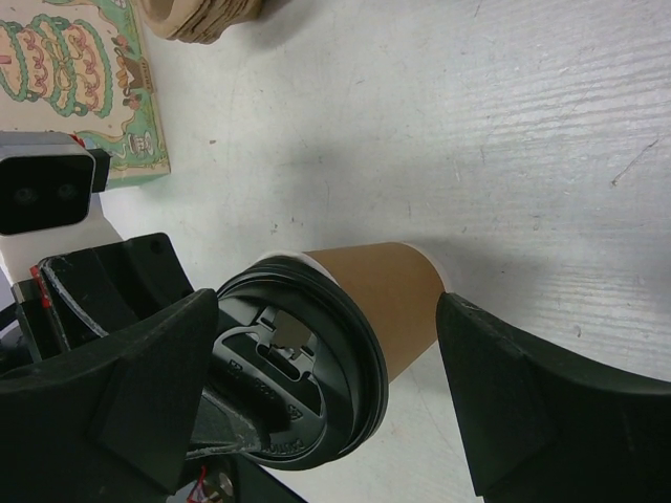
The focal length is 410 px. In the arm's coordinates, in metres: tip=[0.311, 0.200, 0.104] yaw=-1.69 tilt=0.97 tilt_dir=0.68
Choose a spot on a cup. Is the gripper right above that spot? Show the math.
Cup: pixel (327, 304)
Where the gripper would land: (337, 297)
Gap right in the picture ≈ -0.004 m
Gap up in the picture ≈ -0.003 m
Picture right, in the arm's axes = (cos(yaw), sin(yaw)) = (cos(-1.69), sin(-1.69)) = (-0.119, -0.993)
Picture up, in the arm's axes = (-sin(yaw), cos(yaw)) = (0.993, -0.119)
Move = gap right × picture right + gap up × picture up = -0.004 × (-0.119, -0.993) + (-0.003) × (0.993, -0.119) = (-0.003, 0.004) m
New position = tip + move = (0.311, 0.200) + (-0.003, 0.004) = (0.308, 0.204) m
Distance to move = √((-0.003)² + 0.004²) = 0.005 m
Lined up (within 0.02 m)? 0.005 < 0.02, so yes
